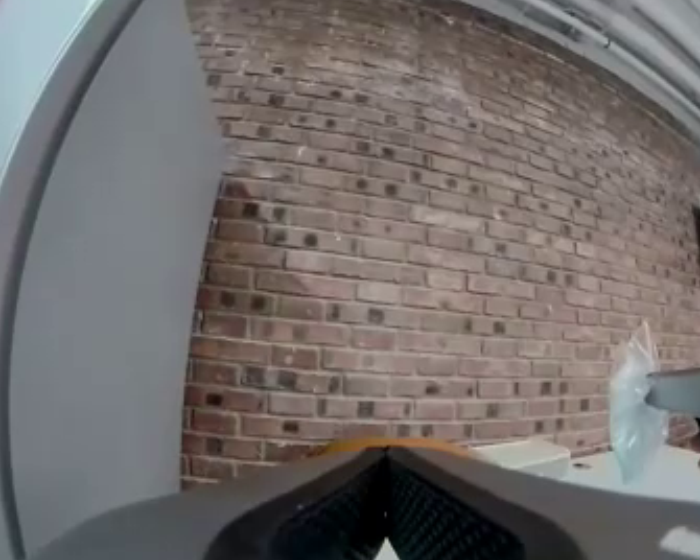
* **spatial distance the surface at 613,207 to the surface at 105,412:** 160 cm
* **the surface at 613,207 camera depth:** 102 cm
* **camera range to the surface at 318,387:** 75 cm
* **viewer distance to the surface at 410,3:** 107 cm
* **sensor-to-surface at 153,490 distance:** 47 cm
